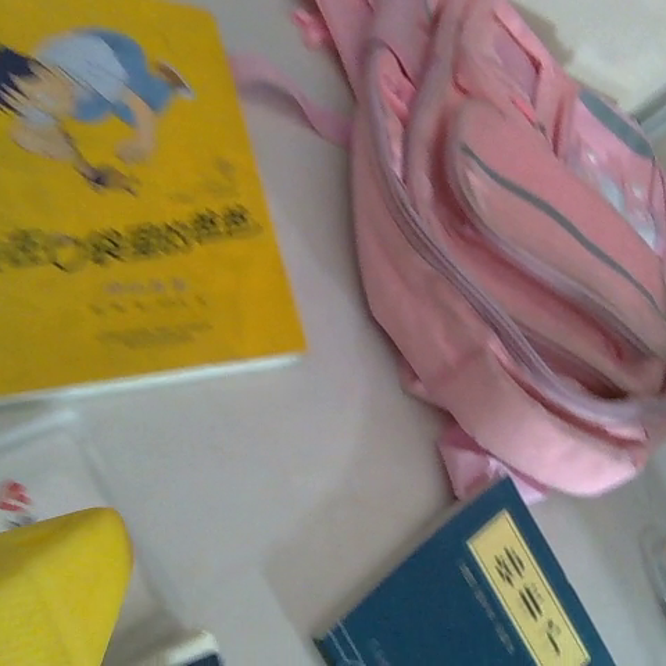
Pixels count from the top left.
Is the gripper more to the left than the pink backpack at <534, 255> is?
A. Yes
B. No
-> A
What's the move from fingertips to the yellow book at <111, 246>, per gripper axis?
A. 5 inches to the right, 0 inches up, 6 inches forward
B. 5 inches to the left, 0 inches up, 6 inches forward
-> B
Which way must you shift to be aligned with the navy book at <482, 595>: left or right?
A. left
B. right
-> B
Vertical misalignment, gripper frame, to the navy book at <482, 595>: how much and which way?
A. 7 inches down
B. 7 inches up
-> A
